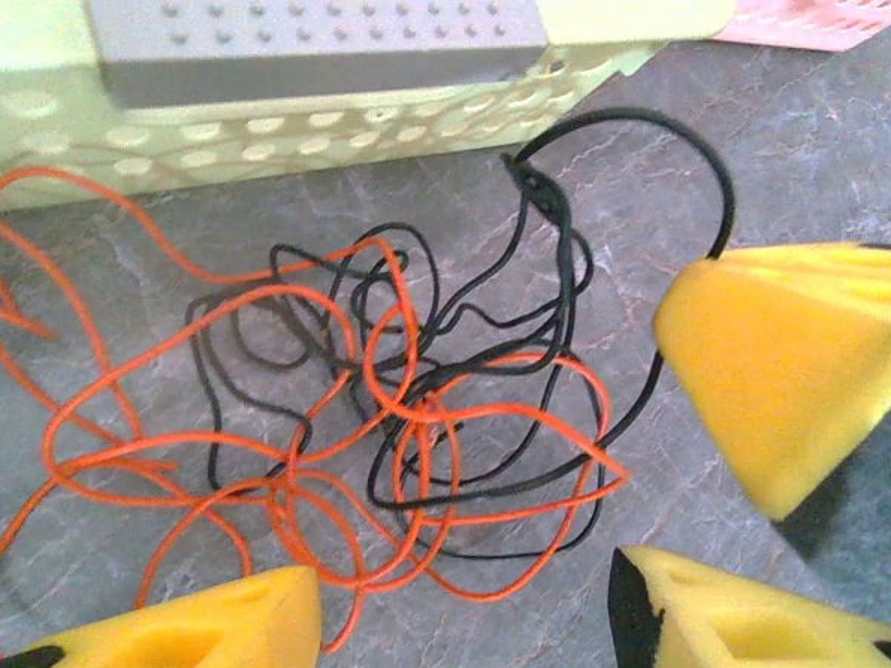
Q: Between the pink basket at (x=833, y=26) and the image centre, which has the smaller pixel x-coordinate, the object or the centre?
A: the centre
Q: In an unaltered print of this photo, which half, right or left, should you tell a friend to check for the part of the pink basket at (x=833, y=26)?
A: right
